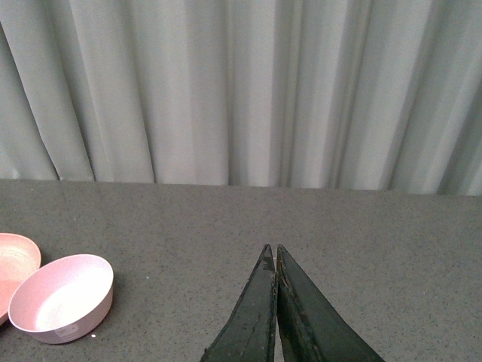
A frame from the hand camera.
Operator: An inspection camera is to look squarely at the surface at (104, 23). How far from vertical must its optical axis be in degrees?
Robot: 84 deg
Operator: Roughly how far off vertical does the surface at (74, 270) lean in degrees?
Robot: 30 deg
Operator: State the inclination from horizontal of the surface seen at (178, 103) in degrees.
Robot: 87 deg
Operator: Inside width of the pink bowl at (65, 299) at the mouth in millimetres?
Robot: 117 millimetres
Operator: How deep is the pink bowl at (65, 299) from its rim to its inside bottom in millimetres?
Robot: 44 millimetres
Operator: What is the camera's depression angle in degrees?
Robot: 30 deg
